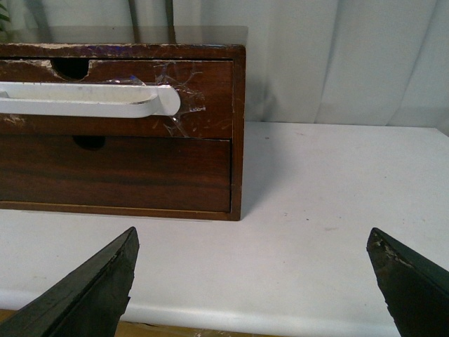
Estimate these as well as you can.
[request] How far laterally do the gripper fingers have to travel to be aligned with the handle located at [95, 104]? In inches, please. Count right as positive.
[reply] -5.0
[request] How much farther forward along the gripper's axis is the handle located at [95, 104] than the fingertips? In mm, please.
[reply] 174
